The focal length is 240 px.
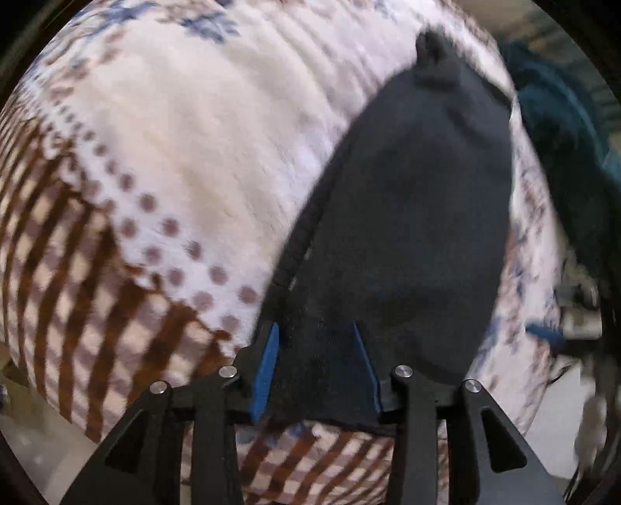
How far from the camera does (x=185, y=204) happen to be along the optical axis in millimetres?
115

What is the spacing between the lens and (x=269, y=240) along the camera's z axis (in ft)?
0.446

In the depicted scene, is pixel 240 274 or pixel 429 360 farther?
pixel 429 360

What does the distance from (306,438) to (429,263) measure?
160 millimetres

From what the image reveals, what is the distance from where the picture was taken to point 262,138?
128 millimetres

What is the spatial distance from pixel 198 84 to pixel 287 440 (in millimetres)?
250

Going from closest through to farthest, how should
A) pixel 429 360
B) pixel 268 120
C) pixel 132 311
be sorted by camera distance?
pixel 132 311 < pixel 268 120 < pixel 429 360

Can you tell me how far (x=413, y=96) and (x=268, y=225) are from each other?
0.648 feet

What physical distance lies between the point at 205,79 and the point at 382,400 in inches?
7.94

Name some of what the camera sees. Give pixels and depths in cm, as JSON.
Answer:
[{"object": "small dark garment", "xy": [411, 218], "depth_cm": 16.8}]

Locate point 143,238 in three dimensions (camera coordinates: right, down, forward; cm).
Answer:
(-9.2, -1.2, 10.6)

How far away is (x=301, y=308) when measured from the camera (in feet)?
0.466

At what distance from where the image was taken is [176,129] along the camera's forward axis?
0.111 metres

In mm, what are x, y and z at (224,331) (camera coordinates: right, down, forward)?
(-49, 38, 121)

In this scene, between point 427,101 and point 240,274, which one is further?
point 427,101

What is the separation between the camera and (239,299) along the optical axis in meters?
0.127

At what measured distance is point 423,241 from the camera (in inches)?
6.72

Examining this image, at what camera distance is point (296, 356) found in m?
0.138
